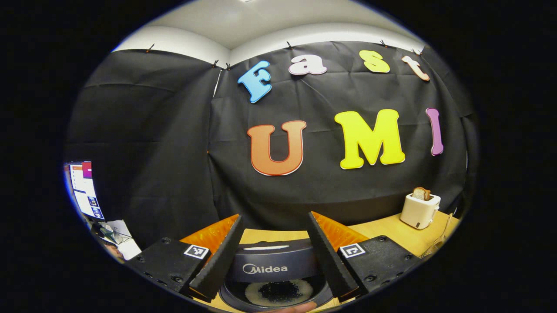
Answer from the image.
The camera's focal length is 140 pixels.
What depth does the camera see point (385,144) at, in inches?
18.2
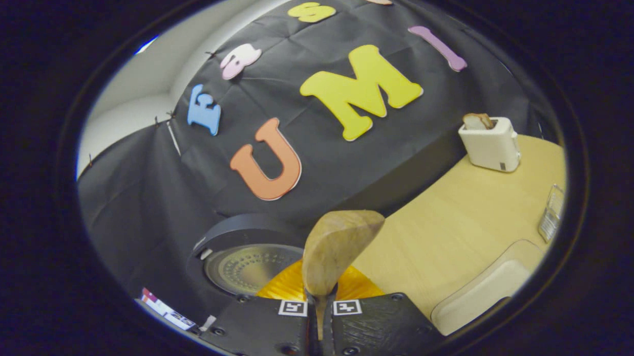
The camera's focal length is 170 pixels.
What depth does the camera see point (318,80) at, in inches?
20.6
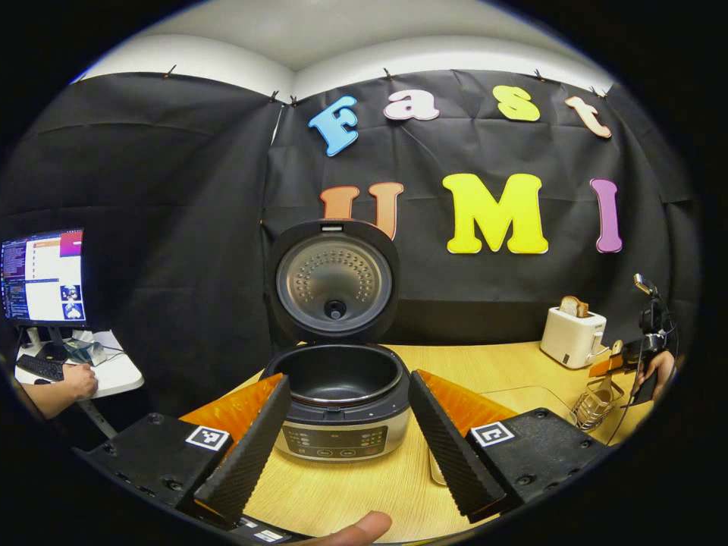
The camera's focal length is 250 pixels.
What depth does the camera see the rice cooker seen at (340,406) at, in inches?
8.8
